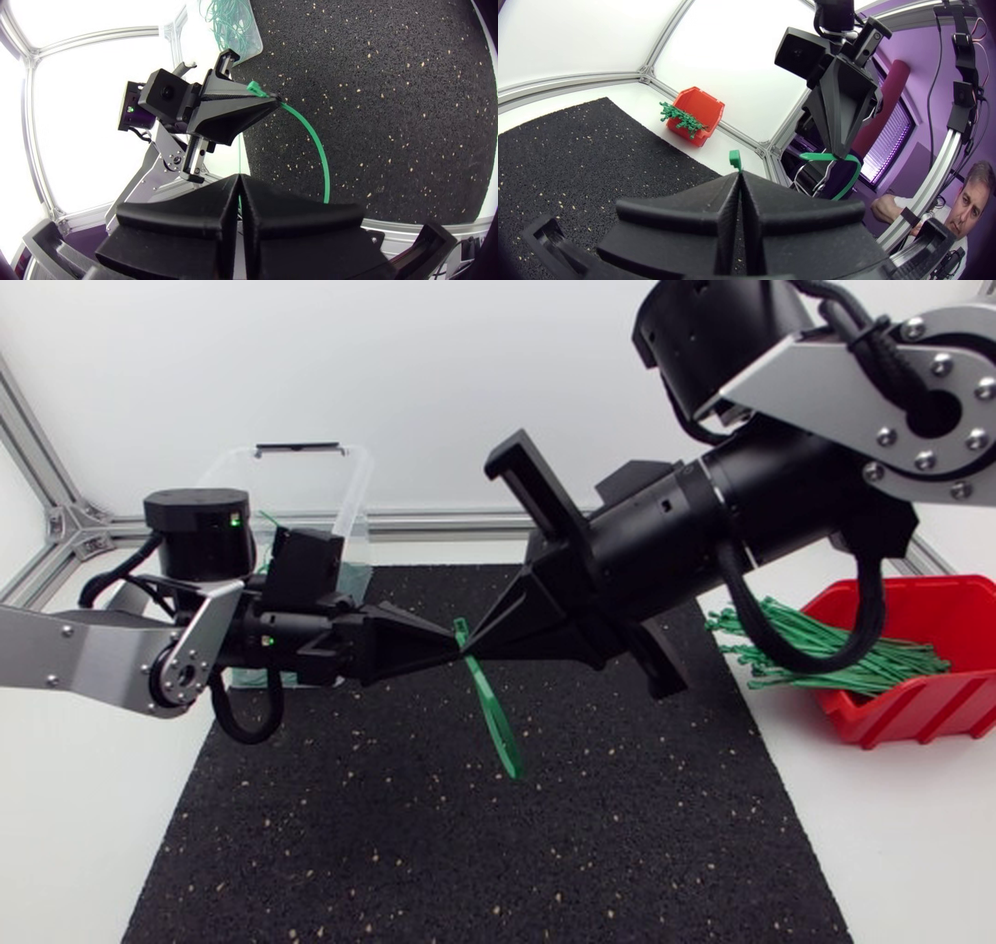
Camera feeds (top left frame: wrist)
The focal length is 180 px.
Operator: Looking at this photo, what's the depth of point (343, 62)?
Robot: About 23.5 cm from the camera.
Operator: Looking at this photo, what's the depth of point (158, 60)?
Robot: About 70.0 cm from the camera.
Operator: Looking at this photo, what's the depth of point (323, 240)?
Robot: About 3.5 cm from the camera.
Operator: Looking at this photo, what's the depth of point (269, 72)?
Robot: About 36.2 cm from the camera.
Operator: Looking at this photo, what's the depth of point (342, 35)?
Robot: About 22.0 cm from the camera.
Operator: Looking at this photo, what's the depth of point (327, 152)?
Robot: About 29.7 cm from the camera.
